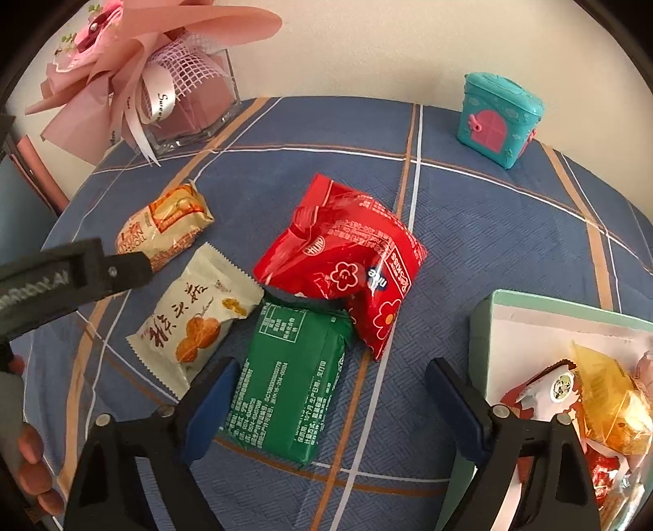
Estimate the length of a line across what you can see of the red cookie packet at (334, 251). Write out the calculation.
Actual size ~ 6.2 cm
Opposite edges: (291, 223), (404, 298)
Size in the image = sqrt((404 - 291)**2 + (298 - 223)**2) = 136 px
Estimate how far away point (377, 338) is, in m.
0.115
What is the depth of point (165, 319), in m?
0.127
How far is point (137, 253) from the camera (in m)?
0.108
